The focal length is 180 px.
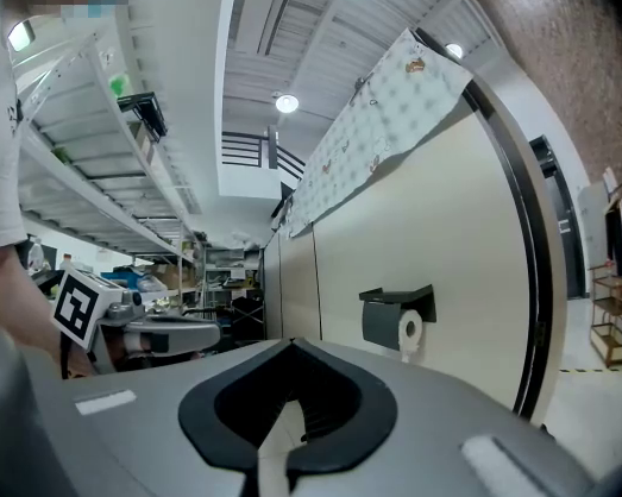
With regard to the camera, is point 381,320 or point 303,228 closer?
point 381,320

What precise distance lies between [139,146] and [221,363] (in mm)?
1493

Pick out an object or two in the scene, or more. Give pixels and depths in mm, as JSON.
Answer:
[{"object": "roll", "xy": [410, 337], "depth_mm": 386}, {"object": "holder", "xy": [397, 297], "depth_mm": 389}]

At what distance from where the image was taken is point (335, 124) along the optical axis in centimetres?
79.3

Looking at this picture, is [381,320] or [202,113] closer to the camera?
[381,320]

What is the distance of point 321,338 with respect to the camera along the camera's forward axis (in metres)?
0.977

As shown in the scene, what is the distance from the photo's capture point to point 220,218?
11.937ft

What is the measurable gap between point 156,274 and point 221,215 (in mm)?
2342

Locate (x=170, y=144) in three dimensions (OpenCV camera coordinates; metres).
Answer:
(-1.984, -1.536, 1.932)

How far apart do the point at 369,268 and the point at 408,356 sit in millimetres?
313

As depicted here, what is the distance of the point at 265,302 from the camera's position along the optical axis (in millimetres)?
2656

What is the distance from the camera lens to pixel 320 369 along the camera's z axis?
7.8 centimetres

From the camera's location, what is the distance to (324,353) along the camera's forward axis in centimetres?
8.4

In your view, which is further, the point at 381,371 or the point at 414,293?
the point at 414,293

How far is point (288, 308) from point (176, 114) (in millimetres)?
2169

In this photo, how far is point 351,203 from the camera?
0.735 m

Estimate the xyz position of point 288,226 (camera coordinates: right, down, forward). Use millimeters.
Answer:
(-198, -196, 1567)

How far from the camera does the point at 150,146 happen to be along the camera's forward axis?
0.957 meters
